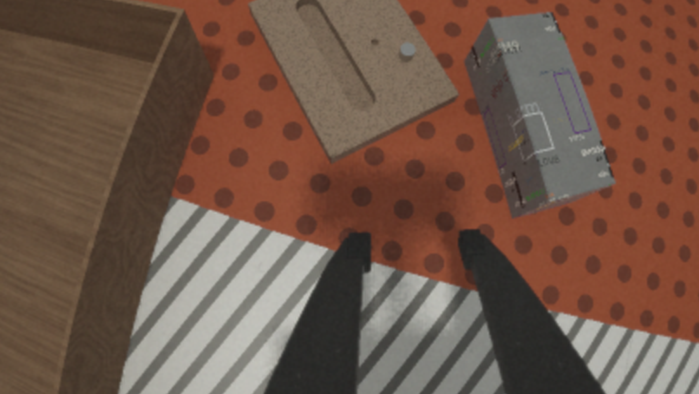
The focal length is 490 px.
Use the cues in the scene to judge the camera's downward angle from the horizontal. 78°
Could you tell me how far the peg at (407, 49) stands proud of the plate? 7 millimetres
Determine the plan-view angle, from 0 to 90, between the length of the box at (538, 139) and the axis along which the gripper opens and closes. 77°
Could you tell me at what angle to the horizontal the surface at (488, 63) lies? 90°
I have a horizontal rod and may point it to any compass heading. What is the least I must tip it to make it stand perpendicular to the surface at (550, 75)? 90°
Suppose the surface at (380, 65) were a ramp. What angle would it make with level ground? 0°
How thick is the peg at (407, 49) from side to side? 8 millimetres
